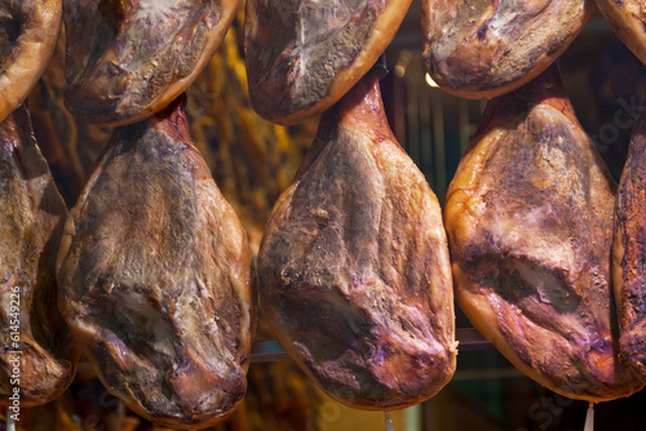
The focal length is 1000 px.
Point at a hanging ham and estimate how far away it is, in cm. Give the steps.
Location: (359, 265)
Edge pixels: (341, 100), (377, 407)
Size in pixels = √((377 − 341)² + (407 − 100)²) = 309 px
Actual size ≈ 44.0 cm
Depth = focal length × actual size ÷ size in pixels = 1000 × 44.0 ÷ 309 = 142.4 cm
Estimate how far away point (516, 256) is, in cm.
140.8
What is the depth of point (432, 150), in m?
1.639
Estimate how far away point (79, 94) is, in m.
1.490
